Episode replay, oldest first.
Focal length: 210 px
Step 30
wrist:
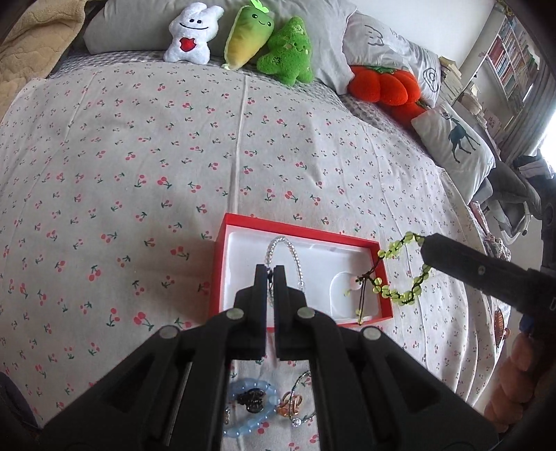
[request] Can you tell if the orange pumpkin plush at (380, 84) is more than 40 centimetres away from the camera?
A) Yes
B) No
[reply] A
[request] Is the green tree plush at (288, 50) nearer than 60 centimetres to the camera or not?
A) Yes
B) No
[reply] A
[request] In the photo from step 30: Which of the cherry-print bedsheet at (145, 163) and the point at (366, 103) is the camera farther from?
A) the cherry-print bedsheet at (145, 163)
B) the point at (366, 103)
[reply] B
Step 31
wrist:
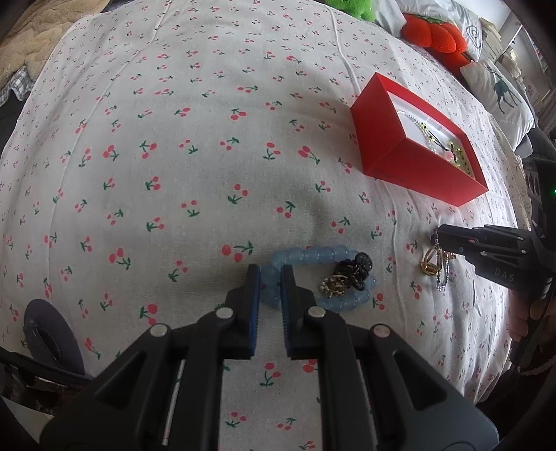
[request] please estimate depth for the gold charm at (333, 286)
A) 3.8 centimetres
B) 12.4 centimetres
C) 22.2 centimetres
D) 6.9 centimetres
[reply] B
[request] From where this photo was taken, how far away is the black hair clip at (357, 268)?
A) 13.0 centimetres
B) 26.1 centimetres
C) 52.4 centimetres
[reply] A
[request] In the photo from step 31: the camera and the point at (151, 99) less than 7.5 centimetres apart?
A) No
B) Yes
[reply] A
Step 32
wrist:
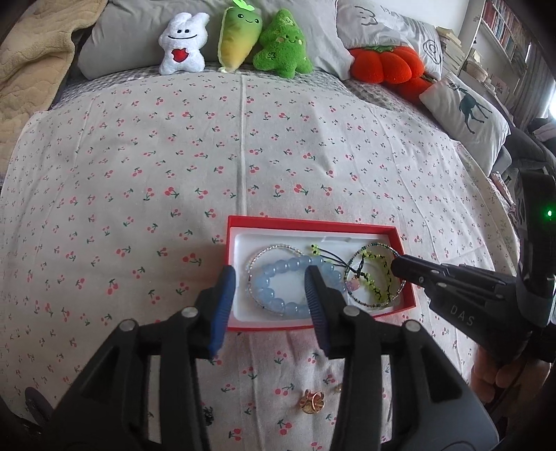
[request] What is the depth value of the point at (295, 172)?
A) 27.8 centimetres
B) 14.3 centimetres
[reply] A
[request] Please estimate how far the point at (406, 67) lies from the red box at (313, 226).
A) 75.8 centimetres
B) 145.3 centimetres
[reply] A
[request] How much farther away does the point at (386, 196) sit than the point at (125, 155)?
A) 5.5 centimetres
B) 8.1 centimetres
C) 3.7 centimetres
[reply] A
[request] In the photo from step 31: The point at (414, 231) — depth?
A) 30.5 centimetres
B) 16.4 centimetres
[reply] B
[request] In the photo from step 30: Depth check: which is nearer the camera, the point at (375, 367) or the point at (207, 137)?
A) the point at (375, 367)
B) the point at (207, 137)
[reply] A
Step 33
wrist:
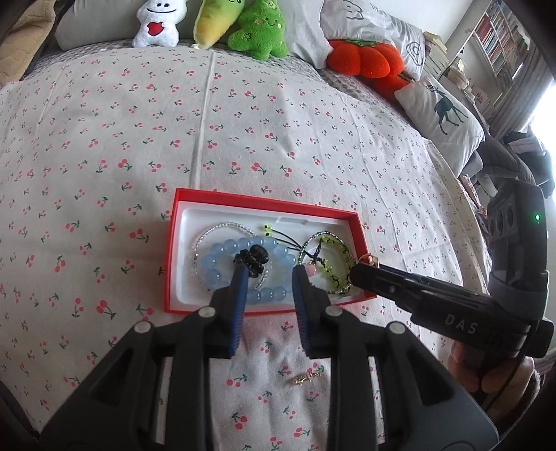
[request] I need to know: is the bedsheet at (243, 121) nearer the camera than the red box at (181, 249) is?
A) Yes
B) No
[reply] B
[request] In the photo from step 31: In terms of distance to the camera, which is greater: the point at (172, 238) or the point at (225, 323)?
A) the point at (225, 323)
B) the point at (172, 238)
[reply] B
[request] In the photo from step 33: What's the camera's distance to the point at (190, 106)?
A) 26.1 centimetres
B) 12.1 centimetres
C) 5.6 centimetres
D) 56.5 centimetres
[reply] A
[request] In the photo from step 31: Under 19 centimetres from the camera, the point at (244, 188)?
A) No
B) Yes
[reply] B
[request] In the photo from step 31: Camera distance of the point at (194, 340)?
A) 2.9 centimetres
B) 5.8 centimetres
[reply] B
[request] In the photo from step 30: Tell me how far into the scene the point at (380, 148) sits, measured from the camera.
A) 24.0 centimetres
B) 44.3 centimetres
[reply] B
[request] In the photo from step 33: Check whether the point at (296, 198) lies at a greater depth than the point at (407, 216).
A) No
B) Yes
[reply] A
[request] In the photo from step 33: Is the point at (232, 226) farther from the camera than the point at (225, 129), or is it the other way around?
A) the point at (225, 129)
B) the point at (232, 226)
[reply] A
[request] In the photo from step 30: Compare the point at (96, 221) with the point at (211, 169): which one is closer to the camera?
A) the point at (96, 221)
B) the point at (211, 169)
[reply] A
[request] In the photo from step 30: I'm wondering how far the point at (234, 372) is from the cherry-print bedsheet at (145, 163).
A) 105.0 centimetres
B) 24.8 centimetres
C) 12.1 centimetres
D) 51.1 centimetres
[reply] B
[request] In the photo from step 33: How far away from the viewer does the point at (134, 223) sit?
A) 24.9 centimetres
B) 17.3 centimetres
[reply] B
